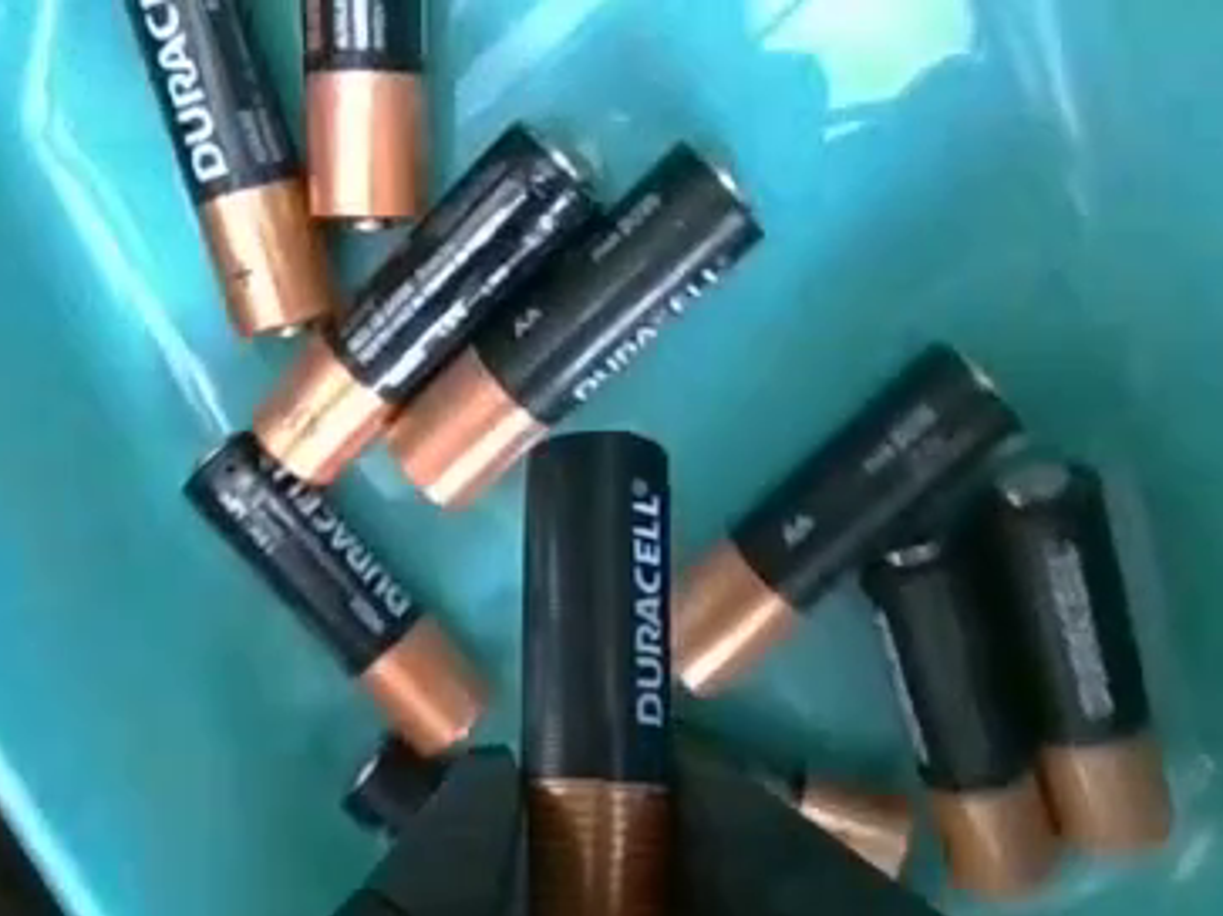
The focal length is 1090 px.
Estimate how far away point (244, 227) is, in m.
0.130
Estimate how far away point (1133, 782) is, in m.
0.132
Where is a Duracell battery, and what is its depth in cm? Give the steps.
Position in the image: (321, 570)
Opposite edges: (308, 622), (378, 559)
Span in pixels = sqrt((378 - 308)^2 + (622 - 559)^2) = 94 px
Real span ≈ 1.2 cm
Distance from the camera = focal length * real span / span in pixels = 1090 * 1.2 / 94 = 13.9 cm
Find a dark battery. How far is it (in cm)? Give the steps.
Position in the image: (907, 452)
Opposite edges: (785, 476), (862, 561)
Span in pixels = sqrt((862 - 785)^2 + (561 - 476)^2) = 115 px
Real span ≈ 1.4 cm
Distance from the camera = focal length * real span / span in pixels = 1090 * 1.4 / 115 = 13.3 cm
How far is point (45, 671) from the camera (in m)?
0.125
